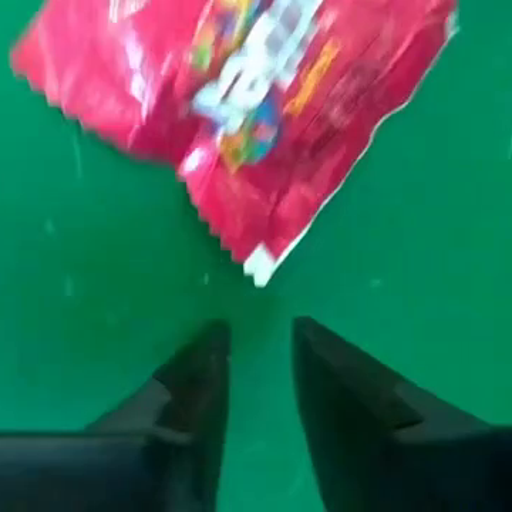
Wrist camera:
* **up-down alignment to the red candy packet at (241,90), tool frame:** 5.6 cm up
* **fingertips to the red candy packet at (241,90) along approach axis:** 1.0 cm
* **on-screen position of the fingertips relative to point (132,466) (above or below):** above
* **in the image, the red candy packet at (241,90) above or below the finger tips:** above
